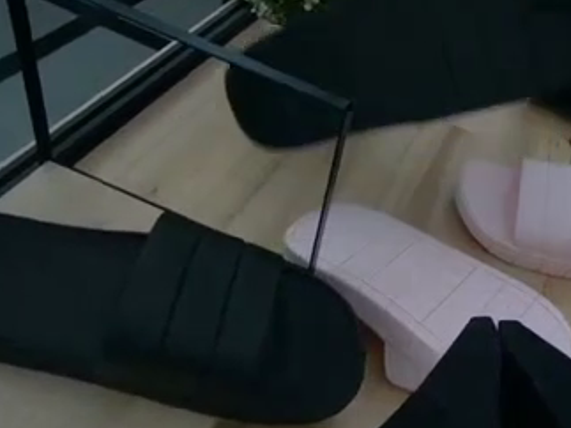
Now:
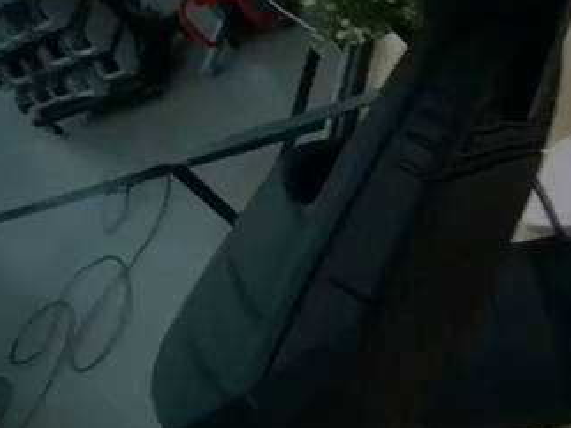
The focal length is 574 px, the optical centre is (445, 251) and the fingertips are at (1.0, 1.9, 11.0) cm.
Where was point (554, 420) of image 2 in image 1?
[212, 407]
